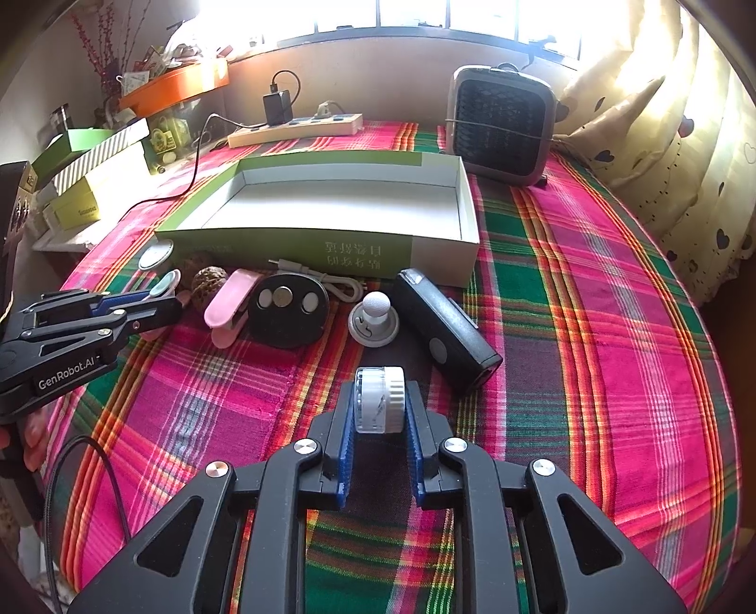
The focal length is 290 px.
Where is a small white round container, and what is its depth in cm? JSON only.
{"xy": [379, 399], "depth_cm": 10.3}
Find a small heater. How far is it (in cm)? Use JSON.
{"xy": [501, 128], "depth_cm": 23.3}
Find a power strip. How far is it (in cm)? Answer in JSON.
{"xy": [296, 130], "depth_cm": 41.5}
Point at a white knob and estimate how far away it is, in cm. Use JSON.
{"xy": [374, 319], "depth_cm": 13.9}
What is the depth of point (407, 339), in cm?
15.4
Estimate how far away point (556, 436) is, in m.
0.114
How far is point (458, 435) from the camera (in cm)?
12.0
